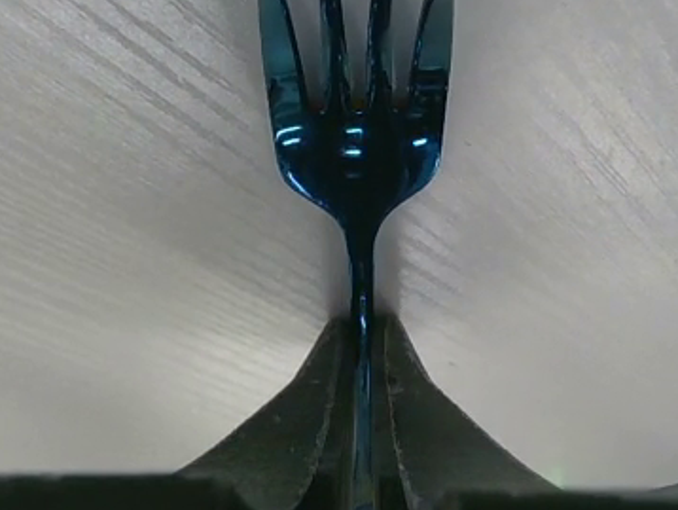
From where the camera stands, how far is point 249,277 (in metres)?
0.136

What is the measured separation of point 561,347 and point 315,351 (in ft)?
0.202

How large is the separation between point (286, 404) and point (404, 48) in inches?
1.94

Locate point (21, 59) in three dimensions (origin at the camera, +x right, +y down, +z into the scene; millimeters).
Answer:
(-41, -25, 97)

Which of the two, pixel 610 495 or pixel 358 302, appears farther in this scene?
pixel 358 302

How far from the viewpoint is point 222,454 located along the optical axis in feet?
0.278

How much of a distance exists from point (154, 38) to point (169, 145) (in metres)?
0.019

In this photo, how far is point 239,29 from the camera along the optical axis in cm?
9.3

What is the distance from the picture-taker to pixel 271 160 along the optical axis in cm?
11.2

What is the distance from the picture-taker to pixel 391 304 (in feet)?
0.468

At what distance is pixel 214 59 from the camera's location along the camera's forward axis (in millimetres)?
97

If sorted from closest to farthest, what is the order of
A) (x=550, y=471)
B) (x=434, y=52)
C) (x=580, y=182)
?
(x=434, y=52) → (x=580, y=182) → (x=550, y=471)

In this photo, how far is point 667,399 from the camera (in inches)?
7.00

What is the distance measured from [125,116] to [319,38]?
3.0 centimetres

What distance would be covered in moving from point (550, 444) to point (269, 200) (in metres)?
0.119

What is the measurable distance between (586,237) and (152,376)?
0.096m

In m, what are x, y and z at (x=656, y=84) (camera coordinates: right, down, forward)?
(0.044, -0.024, 0.100)

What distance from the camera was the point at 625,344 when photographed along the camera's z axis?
6.17 inches

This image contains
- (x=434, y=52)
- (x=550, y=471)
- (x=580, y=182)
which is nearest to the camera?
(x=434, y=52)

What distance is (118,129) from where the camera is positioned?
0.350 ft

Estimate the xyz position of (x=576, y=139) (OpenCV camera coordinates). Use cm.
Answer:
(3.6, -1.7, 10.9)

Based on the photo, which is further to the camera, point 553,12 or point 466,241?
point 466,241
